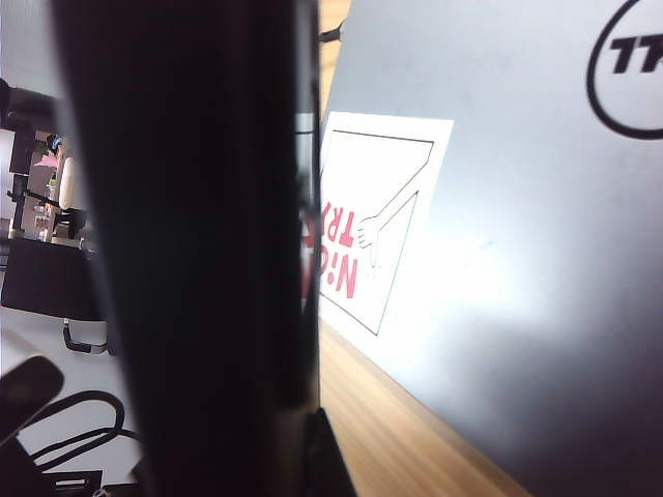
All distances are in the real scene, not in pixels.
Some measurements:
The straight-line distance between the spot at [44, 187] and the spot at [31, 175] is 22.0 cm.
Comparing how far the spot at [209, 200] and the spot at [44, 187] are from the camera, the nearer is the spot at [209, 200].
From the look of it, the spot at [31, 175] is 534.8 cm from the camera.
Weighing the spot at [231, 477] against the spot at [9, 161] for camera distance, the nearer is the spot at [231, 477].
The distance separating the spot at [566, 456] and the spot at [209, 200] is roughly 11.3 cm.
